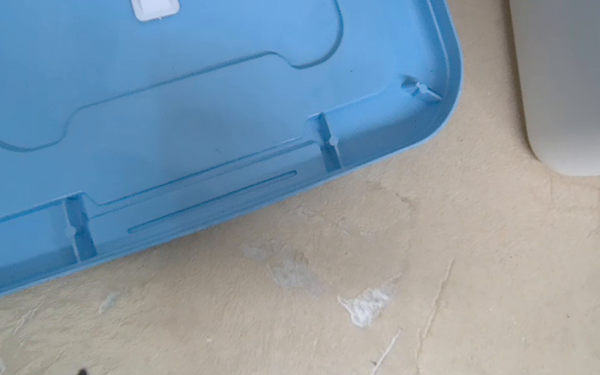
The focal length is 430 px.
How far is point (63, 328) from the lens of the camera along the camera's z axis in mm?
169

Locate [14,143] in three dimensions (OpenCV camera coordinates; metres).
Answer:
(-0.113, -0.017, 0.167)

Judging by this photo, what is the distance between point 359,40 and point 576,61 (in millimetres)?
88

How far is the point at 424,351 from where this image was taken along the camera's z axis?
19.3 cm

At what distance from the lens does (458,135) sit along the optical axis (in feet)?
0.669

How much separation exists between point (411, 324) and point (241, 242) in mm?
83

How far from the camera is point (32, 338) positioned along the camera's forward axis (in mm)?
167

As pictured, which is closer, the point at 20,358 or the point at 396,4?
the point at 20,358

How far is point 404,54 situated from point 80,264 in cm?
16.1

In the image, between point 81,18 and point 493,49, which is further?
point 493,49

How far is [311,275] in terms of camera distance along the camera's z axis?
0.187 metres

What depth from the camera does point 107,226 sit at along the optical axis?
0.169 meters

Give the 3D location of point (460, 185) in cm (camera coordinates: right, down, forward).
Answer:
(7.6, -0.2, 20.2)

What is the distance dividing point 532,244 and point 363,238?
84 mm

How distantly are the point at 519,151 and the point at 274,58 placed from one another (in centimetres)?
12.7

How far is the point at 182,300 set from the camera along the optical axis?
177 mm

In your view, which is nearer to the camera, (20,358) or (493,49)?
(20,358)

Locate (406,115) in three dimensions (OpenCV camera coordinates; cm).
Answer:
(4.9, -3.2, 19.5)

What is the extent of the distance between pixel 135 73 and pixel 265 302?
105 mm

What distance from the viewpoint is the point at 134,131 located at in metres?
0.174

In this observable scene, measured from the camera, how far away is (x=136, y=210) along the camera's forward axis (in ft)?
0.562
